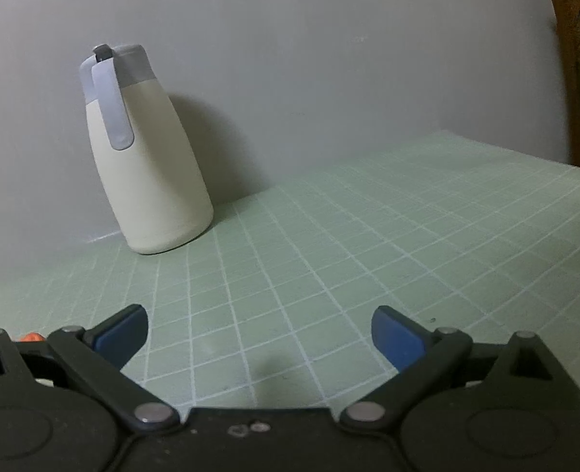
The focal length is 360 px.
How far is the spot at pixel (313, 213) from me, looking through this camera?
16.8 in
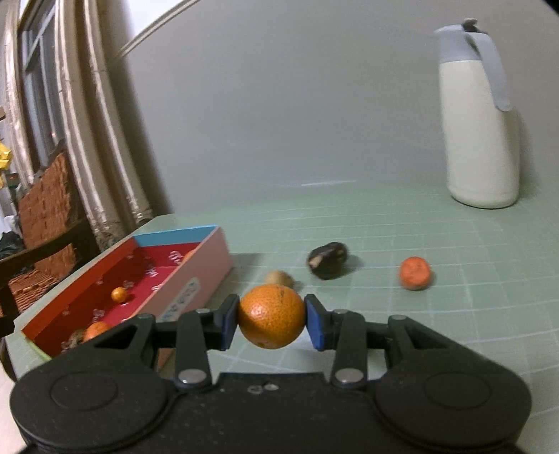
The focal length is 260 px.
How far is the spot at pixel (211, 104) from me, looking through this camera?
22.1 in
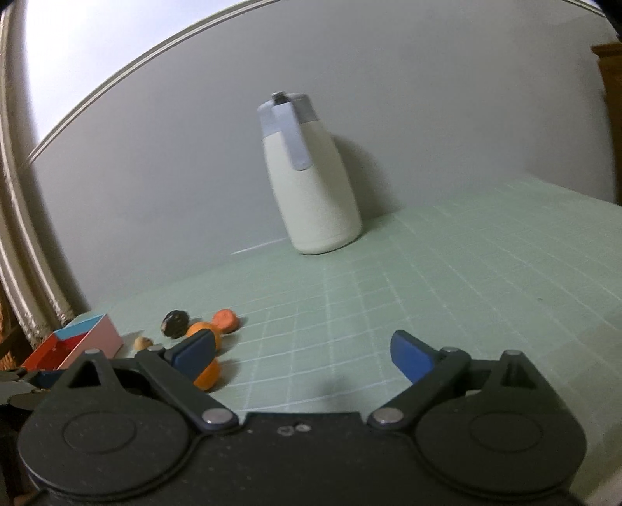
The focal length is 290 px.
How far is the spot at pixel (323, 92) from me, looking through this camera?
19.6 in
